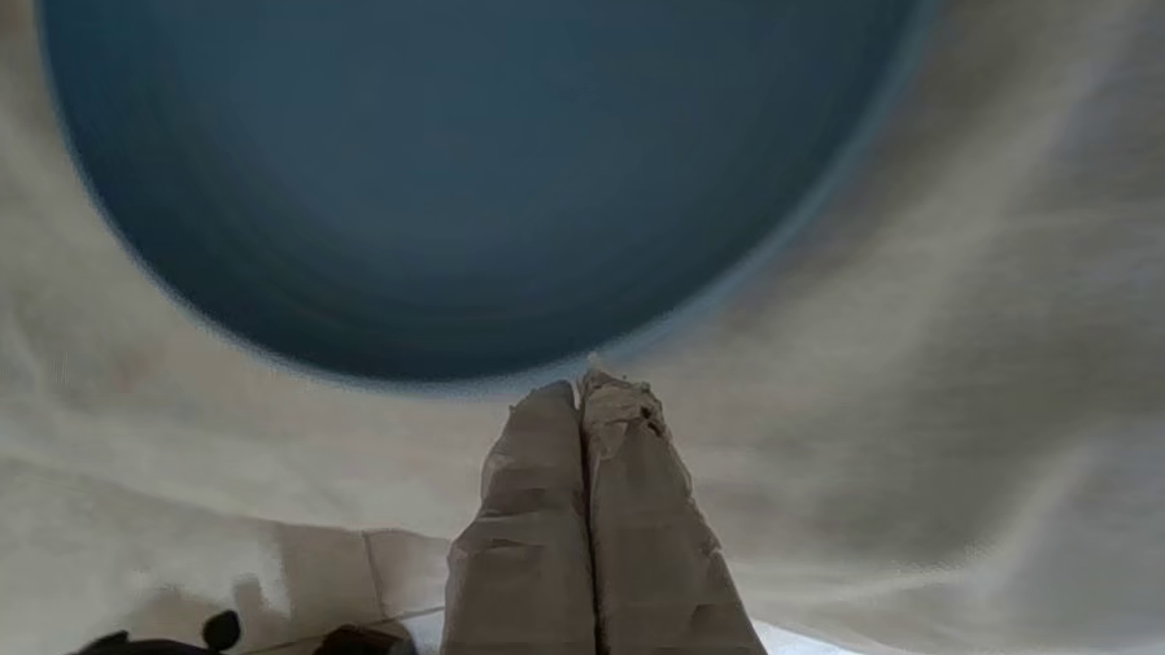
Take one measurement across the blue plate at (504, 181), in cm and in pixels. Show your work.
Real size ≈ 16.7 cm
Edges: (86, 181), (829, 181)
Size in pixels = 829 - 86 = 743 px
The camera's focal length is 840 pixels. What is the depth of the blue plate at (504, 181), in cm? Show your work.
Distance = focal length × real size / size in pixels = 840 × 16.7 / 743 = 18.9 cm
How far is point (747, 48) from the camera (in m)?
0.175
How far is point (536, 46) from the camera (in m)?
0.194
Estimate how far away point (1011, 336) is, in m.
0.170
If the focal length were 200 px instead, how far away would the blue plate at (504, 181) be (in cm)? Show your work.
Distance = focal length × real size / size in pixels = 200 × 16.7 / 743 = 4.5 cm
